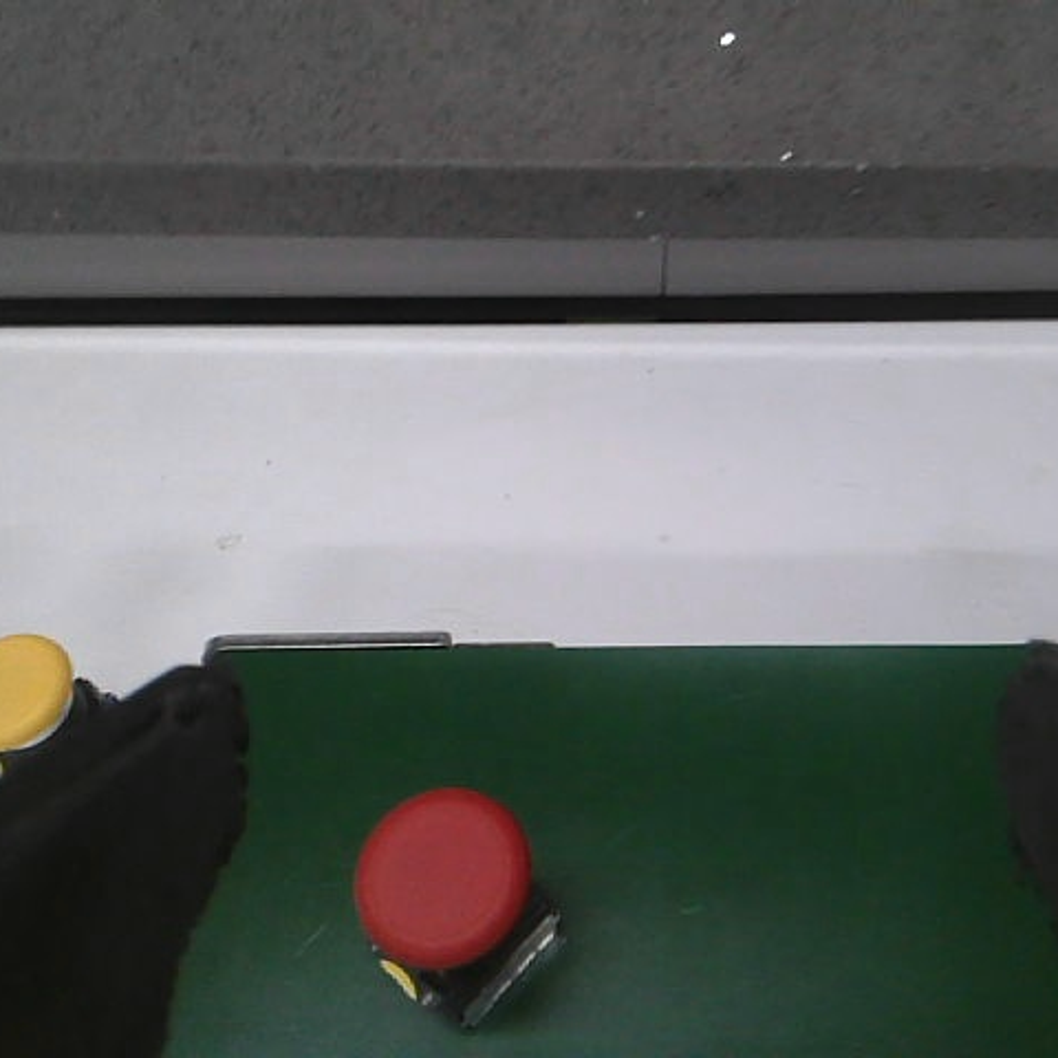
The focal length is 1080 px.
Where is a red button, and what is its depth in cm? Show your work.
Position in the image: (446, 860)
Endpoints: (366, 840), (518, 916)
Apparent span = sqrt((518 - 366)^2 + (916 - 840)^2) = 170 px
Real span: about 3.9 cm
Depth = focal length * real span / apparent span = 1080 * 3.9 / 170 = 24.8 cm
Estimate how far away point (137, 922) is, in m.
0.080
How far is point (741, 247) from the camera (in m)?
0.482
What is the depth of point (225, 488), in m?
0.462
